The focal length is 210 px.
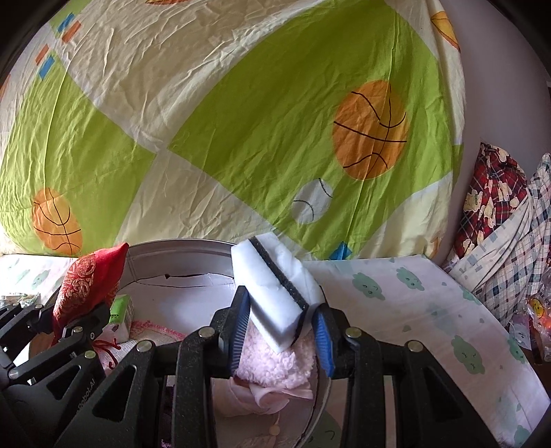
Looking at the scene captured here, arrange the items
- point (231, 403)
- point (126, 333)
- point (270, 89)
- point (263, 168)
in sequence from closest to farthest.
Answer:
point (231, 403) → point (126, 333) → point (270, 89) → point (263, 168)

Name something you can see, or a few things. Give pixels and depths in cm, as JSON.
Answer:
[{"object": "pink fluffy cloth", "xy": [272, 365], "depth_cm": 11.4}, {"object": "green basketball-print sheet", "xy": [241, 121], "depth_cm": 24.1}, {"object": "green packet", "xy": [121, 312], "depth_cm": 15.6}]

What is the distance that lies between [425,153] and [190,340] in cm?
39.8

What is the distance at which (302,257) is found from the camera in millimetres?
347

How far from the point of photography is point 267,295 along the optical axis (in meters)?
0.099

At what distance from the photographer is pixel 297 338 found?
99 mm

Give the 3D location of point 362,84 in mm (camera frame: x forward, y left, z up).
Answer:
(232, -124, 223)

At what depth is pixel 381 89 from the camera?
0.234m

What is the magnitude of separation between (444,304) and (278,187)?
314 millimetres

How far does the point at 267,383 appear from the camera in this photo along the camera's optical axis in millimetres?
110

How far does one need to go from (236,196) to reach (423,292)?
0.325 meters

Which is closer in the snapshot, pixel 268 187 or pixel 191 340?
pixel 191 340

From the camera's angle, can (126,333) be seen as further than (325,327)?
Yes

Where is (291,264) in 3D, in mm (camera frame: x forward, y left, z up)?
(108, -7, -14)

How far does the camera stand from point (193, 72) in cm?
18.2

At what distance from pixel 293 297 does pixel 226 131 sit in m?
0.232

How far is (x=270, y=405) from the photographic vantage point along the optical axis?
106 millimetres

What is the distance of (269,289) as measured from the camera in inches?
3.92
